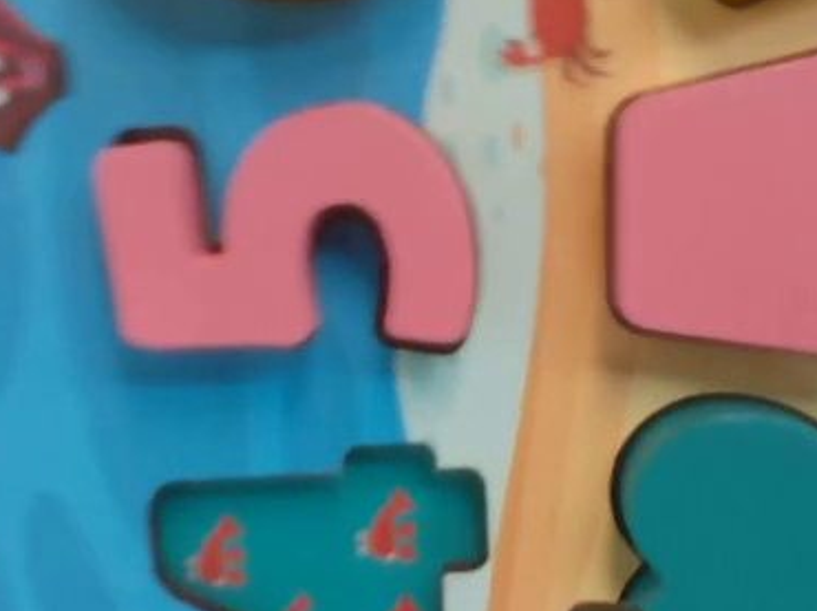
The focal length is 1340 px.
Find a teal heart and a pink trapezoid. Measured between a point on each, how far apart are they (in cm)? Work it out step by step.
Teal heart: at (780, 561), depth ≈ 14.1 cm
Pink trapezoid: at (791, 199), depth ≈ 13.2 cm
Offset across the image ≈ 3.7 cm
Depth offset = 14.1 - 13.2 = 0.9 cm
Total distance = √(offset across the image² + depth offset²) = √(3.7² + 0.9²) = 3.8 cm
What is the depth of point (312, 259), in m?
0.140
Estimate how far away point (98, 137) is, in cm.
14.1
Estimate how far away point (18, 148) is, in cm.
14.2
